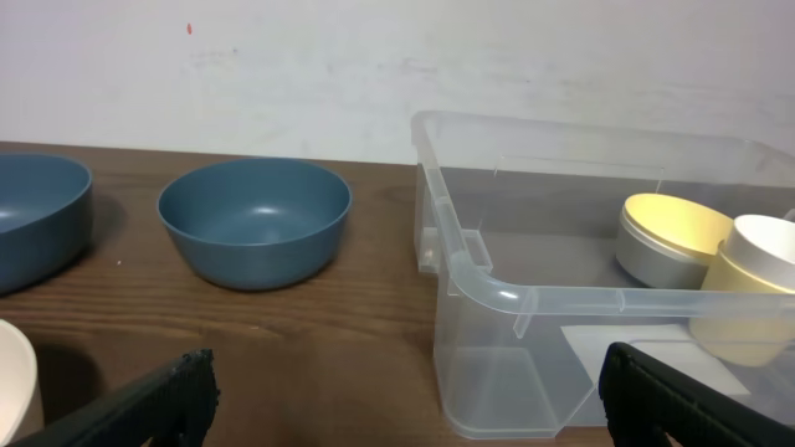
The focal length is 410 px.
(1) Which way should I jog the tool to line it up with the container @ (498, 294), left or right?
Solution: Right
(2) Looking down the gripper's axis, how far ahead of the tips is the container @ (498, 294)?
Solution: 7.5 centimeters
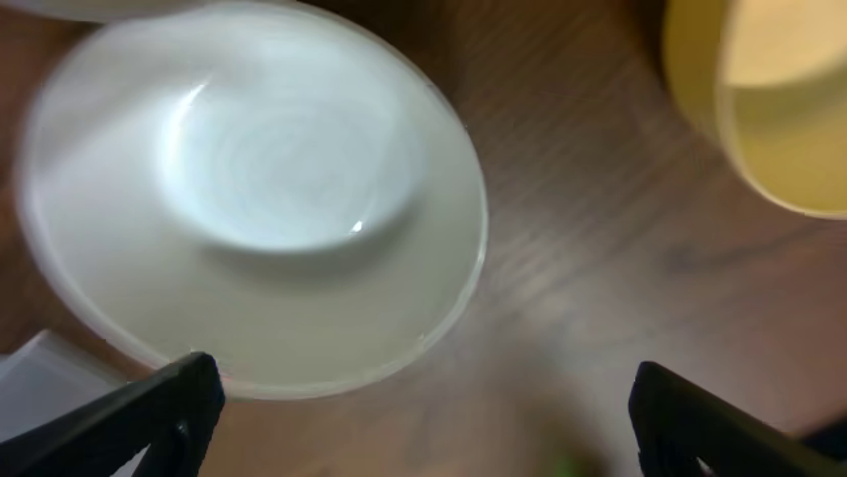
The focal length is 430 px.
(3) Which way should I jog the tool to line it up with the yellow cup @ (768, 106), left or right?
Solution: Right
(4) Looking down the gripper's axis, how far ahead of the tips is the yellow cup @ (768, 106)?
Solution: 9.5 centimeters
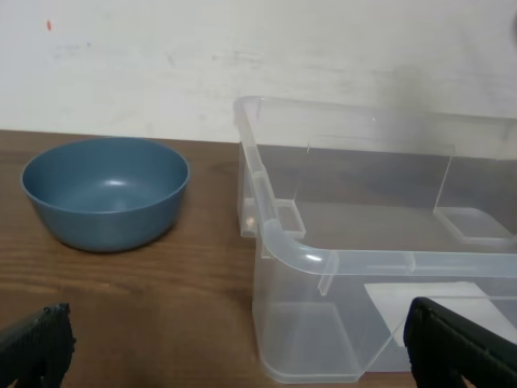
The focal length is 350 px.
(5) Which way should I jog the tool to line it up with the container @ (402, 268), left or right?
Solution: Right
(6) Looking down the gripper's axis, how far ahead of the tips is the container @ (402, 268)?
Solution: 7.1 centimeters
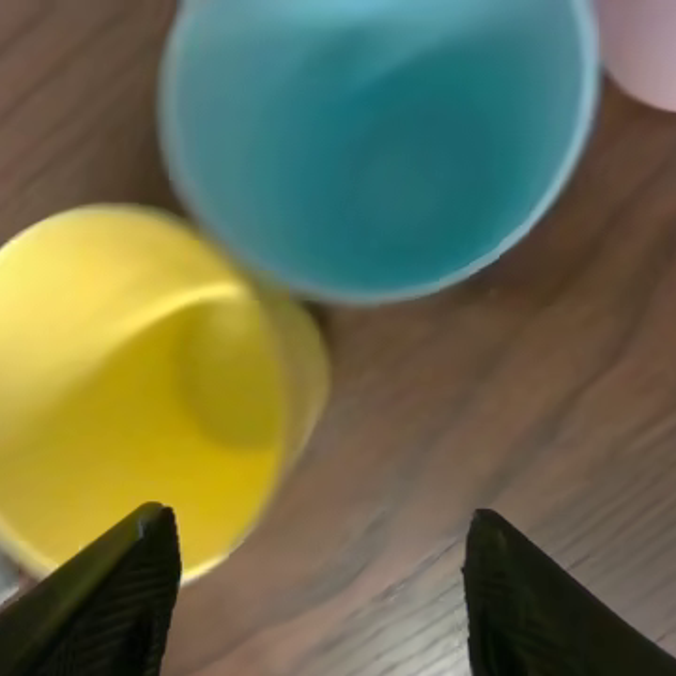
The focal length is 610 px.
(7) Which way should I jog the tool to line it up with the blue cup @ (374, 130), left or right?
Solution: Right
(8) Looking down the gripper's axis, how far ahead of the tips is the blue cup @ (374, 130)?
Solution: 12.2 centimeters
